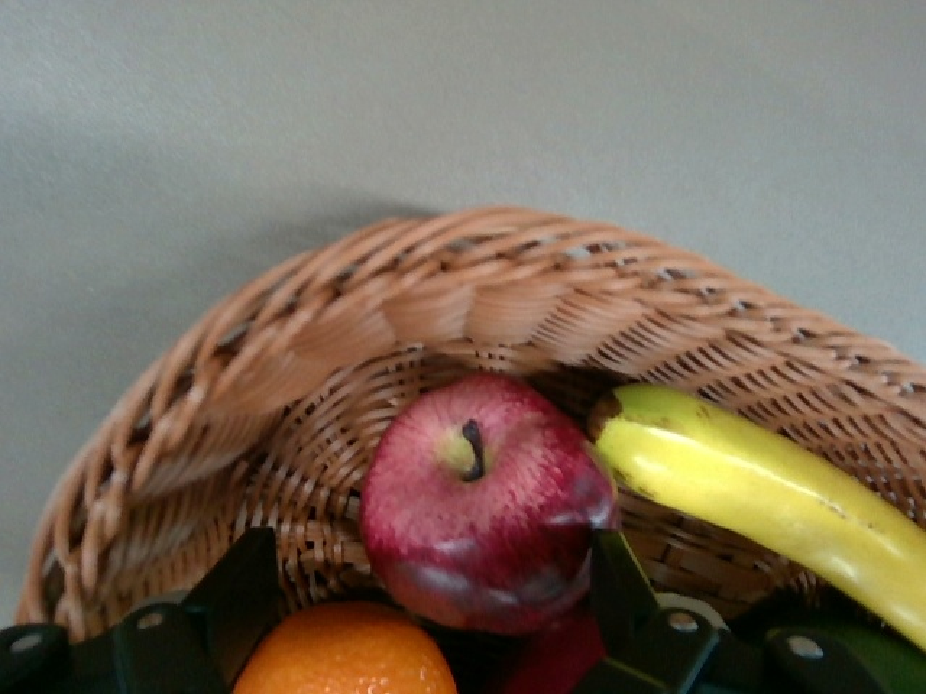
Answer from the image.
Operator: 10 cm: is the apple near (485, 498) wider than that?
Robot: No.
